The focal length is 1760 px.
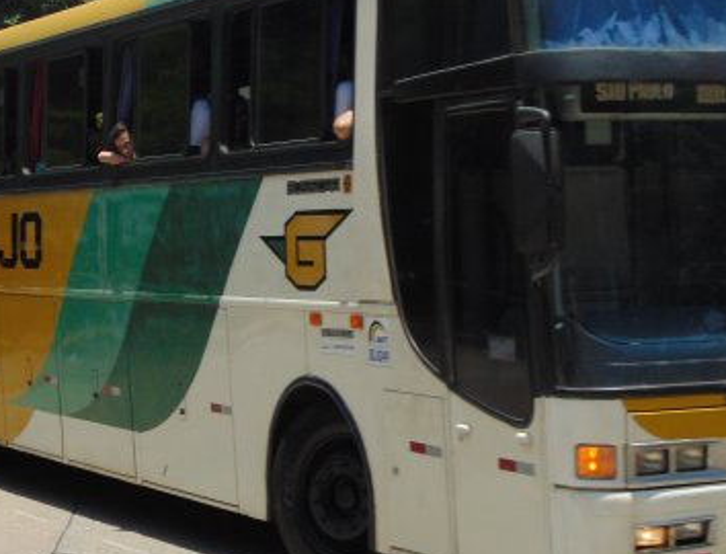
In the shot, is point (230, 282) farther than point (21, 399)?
No

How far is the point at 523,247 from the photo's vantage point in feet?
23.6

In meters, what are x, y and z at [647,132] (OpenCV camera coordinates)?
(1.21, -0.62, 7.46)

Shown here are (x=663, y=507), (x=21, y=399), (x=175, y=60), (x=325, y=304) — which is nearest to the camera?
(x=663, y=507)

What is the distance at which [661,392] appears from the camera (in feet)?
23.9

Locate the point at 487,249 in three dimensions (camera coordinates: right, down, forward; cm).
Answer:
(55, -12, 785)

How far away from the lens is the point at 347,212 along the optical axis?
8.97m

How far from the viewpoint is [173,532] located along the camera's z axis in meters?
11.8

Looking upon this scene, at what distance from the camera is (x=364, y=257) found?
8842 mm

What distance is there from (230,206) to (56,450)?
348 centimetres

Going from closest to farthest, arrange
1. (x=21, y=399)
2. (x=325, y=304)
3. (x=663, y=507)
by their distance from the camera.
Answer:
(x=663, y=507), (x=325, y=304), (x=21, y=399)

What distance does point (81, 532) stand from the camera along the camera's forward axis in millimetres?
11814

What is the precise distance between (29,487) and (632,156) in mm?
8024

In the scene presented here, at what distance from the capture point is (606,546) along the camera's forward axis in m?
7.20

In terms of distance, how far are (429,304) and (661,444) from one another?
4.79ft

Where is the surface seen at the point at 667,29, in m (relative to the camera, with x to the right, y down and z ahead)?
(1.33, -1.08, 7.61)

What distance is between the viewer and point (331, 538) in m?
9.51

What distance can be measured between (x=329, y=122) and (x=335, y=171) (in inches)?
11.5

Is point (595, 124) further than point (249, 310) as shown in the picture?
No

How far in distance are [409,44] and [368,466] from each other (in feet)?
6.96

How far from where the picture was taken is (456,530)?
813 cm

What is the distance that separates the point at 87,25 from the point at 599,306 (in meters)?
6.08
